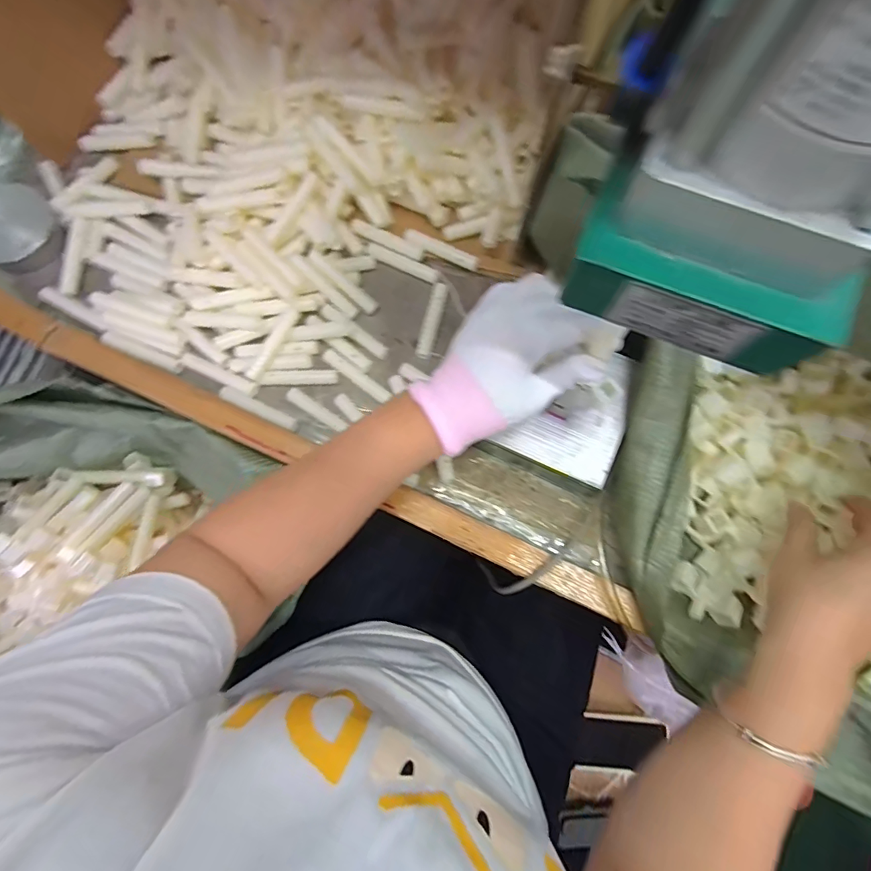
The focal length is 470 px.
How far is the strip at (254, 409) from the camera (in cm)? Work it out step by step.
Endpoints: (219, 390), (296, 426)
Physical span ≈ 8.1 cm
Apparent span = √((296 - 219)² + (426 - 390)²) = 85 px
Distance = focal length × physical span / apparent span = 470 × 8.1 / 85 = 44.8 cm
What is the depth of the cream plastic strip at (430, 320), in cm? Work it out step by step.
Endpoints: (442, 281), (421, 359)
Physical span ≈ 8.1 cm
Apparent span = √((442 - 421)² + (359 - 281)²) = 81 px
Distance = focal length × physical span / apparent span = 470 × 8.1 / 81 = 47.0 cm
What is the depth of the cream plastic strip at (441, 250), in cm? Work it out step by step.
Endpoints: (404, 232), (478, 267)
Physical span ≈ 8.3 cm
Apparent span = √((478 - 404)² + (267 - 232)²) = 82 px
Distance = focal length × physical span / apparent span = 470 × 8.3 / 82 = 47.6 cm
